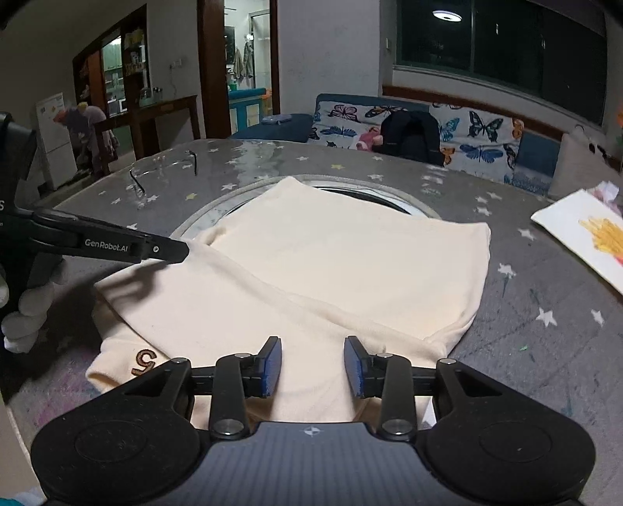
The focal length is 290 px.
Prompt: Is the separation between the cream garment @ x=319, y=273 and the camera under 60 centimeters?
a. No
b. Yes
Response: b

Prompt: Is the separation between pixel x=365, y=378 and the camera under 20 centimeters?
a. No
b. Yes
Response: b

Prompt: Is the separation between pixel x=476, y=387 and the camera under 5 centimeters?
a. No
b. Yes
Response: a

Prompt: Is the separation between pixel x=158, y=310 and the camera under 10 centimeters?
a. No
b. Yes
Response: a

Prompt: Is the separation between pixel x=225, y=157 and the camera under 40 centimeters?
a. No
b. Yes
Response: a

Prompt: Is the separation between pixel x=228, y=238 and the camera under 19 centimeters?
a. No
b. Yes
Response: a

